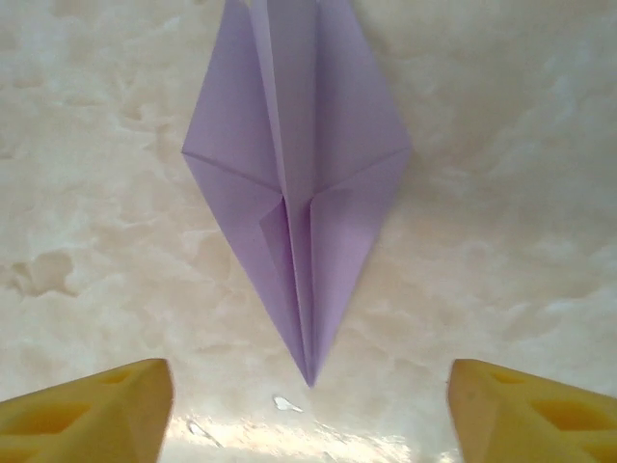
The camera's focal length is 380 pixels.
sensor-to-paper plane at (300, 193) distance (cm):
20.6
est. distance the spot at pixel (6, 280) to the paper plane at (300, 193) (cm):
18.7
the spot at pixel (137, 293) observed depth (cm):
21.8
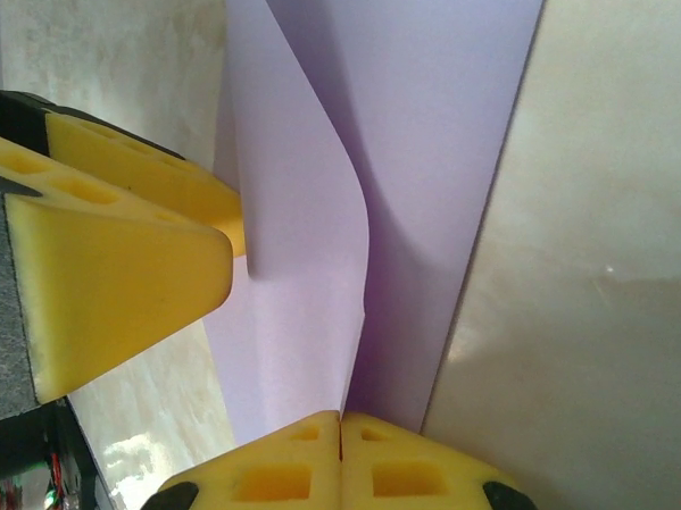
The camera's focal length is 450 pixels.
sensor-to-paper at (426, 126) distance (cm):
8.3
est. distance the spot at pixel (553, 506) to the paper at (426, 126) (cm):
6.8
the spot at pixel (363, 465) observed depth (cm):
6.8
